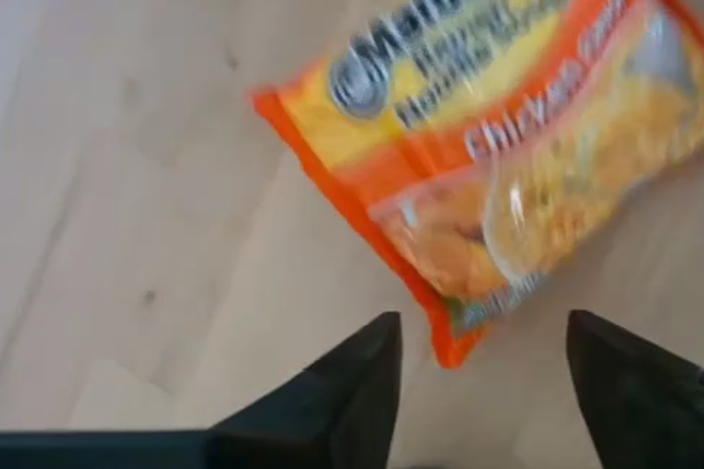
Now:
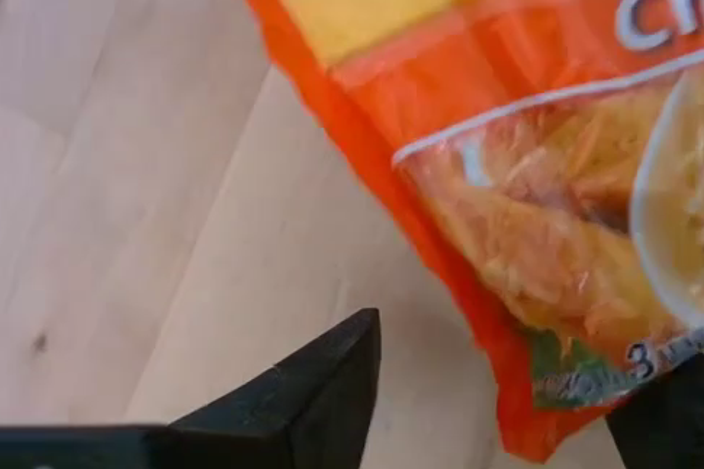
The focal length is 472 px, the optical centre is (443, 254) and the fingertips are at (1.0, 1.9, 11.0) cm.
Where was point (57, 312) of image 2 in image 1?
[160, 277]
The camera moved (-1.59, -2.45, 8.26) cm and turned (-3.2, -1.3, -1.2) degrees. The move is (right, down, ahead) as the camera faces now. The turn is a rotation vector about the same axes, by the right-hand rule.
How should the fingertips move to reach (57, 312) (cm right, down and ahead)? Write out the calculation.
Match in image 1: (160, 277)
Lens distortion: small
Corrected for the turn = (160, 277) rotated by (3.2, 1.3, 1.2) degrees = (174, 245)
Disparity in x = 174 − 57 = 117 px
Pixels from centre = 174 − 443 = -269 px
Depth = (focal length × move right − pixels from centre × move ahead) ÷ disparity = (472 × (-1.59) − (-269) × 8.26) ÷ 117 = (-750.48 − (-2221.94)) ÷ 117 = 1471.46 ÷ 117 = 12.6 cm
Right of the camera ≈ -10.5 cm
Down from the camera ≈ 1.6 cm
Offset = (right, down, depth) − fingertips = (-10.5, 1.6, 12.6) − (1.0, 1.9, 11.0) = (-11.5, -0.3, 1.6) cm
Would closing now pinch that exact spot? no
